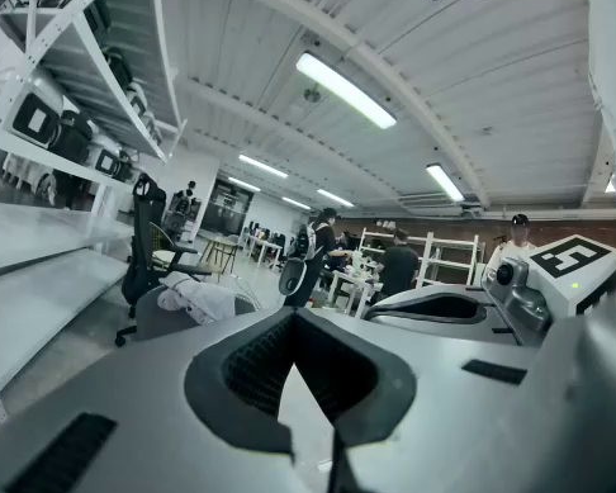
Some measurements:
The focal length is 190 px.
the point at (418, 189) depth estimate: 382 cm
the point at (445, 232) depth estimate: 391 cm
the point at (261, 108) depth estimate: 251 cm
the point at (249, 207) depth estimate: 467 cm
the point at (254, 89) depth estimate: 209 cm
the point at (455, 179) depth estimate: 288 cm
